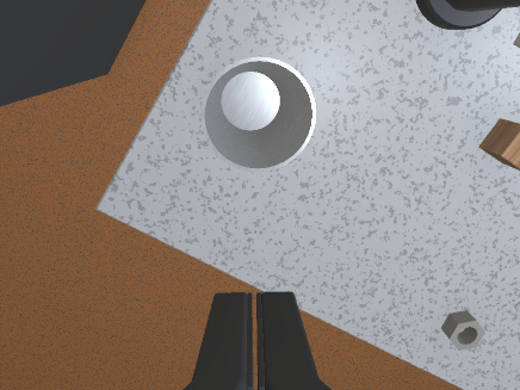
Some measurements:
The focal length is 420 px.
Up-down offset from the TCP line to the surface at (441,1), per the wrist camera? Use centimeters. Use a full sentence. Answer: From the hand camera's perspective, the surface at (441,1) is offset from the gripper centerline by 10.0 centimeters up.
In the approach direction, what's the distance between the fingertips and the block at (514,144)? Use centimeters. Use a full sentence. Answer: Looking down the gripper's axis, the fingertips are behind the block at (514,144) by 30.9 centimeters.
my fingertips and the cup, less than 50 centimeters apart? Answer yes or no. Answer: yes
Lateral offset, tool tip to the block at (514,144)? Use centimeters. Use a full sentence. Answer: The lateral move that lines the hand up with the block at (514,144) is 25.8 centimeters right.
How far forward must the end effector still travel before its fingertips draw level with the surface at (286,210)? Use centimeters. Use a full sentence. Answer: Counting only the direction the gripper points, the surface at (286,210) is ahead of the jaw tips by 33.0 centimeters.
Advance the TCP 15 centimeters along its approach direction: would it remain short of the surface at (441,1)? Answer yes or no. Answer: yes
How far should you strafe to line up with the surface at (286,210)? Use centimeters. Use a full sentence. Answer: Laterally, the surface at (286,210) lies away from the gripper tips by 3.8 centimeters right.
